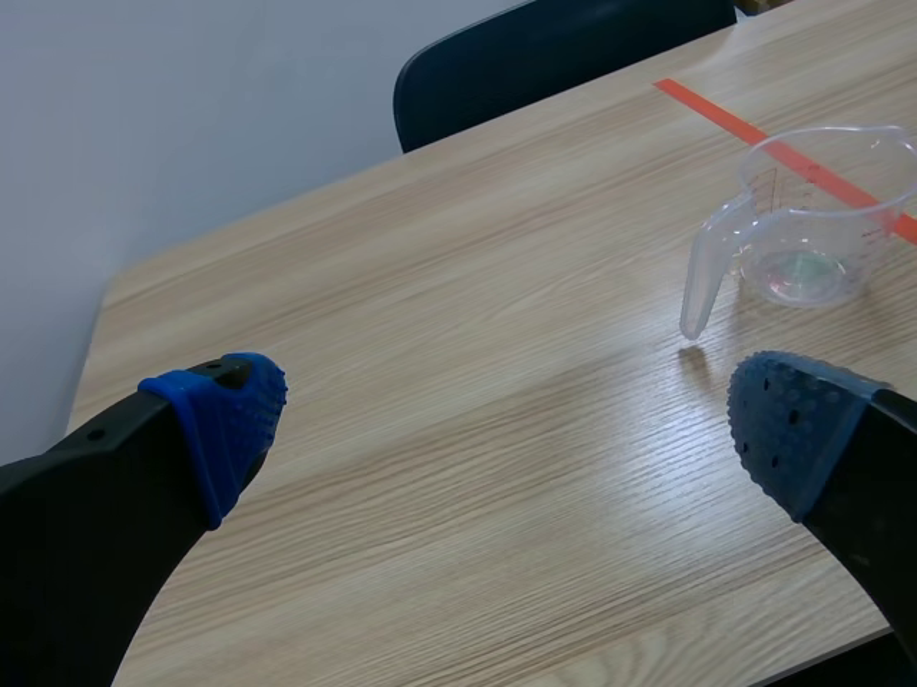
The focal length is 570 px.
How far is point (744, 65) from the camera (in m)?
0.60
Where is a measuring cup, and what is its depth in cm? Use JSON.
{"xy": [807, 228], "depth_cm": 31.7}
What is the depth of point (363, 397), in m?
0.43
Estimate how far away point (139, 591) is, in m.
0.08
